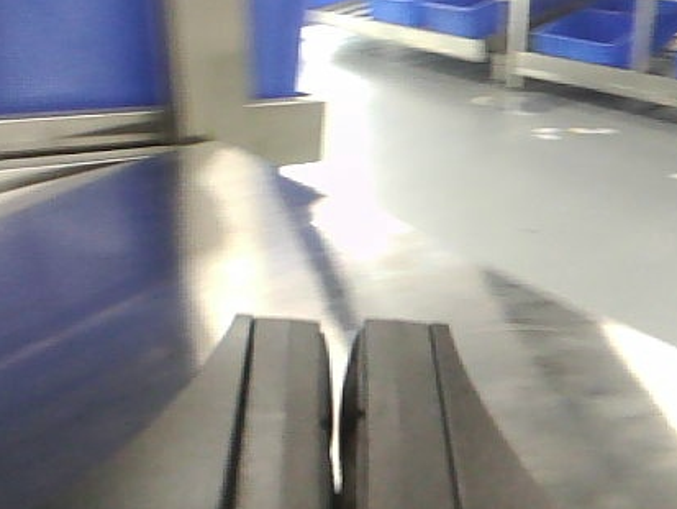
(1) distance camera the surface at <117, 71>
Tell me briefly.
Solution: Roughly 64.9cm from the viewpoint.
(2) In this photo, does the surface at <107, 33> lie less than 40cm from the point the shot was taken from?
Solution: no
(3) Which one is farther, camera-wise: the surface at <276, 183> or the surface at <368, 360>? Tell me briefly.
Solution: The surface at <276, 183>.
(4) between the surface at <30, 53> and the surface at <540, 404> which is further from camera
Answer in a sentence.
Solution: The farther one is the surface at <30, 53>.
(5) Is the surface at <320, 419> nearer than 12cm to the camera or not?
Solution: yes
